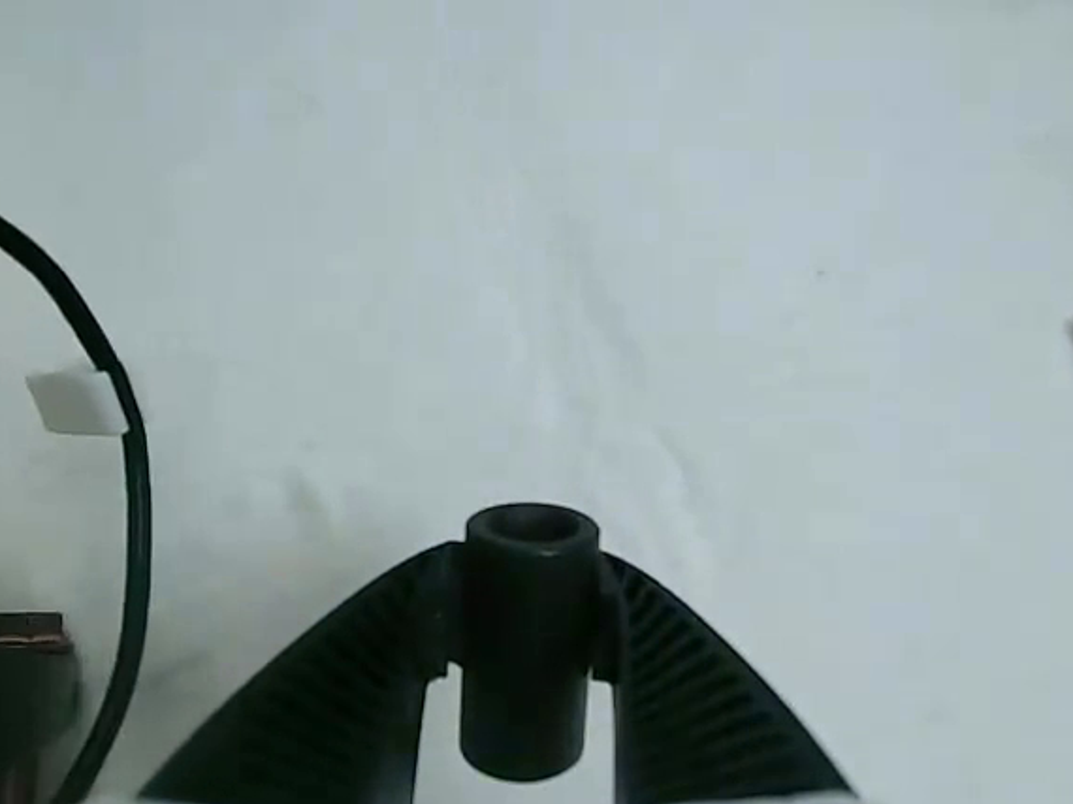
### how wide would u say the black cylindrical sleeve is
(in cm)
Around 1.9 centimetres, I'd say.

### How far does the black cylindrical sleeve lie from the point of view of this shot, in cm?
The black cylindrical sleeve sits about 12.2 centimetres away.

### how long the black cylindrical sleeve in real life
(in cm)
Around 4.1 centimetres, longest side.

